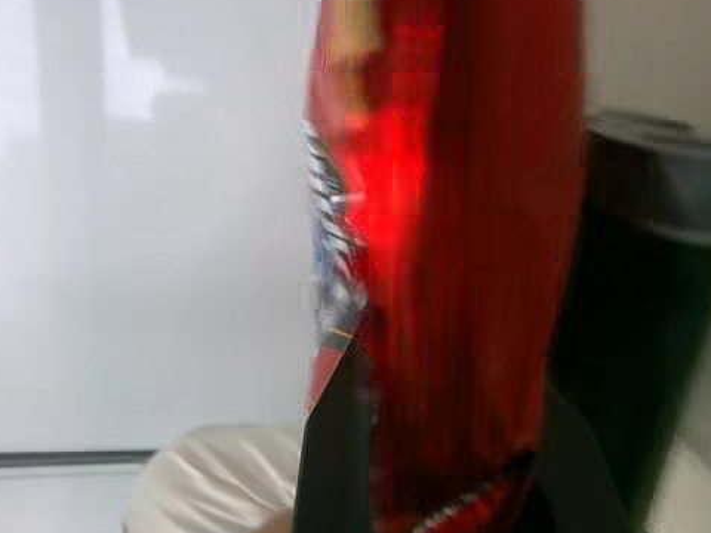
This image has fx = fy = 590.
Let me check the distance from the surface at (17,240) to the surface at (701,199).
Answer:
943mm
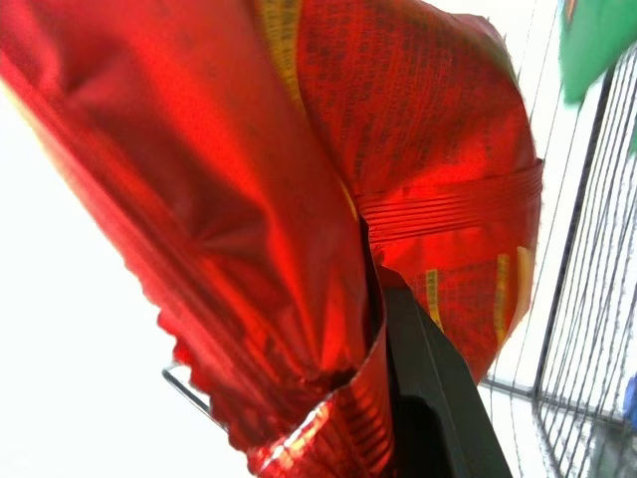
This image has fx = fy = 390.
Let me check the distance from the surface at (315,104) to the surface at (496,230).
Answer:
70mm
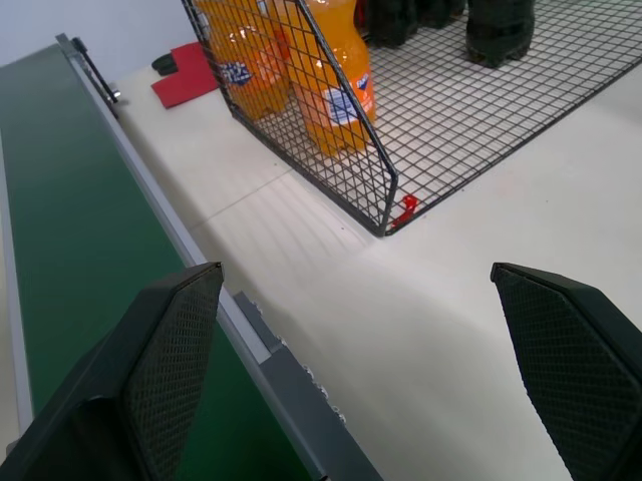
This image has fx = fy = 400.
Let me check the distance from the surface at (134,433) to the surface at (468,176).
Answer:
279mm
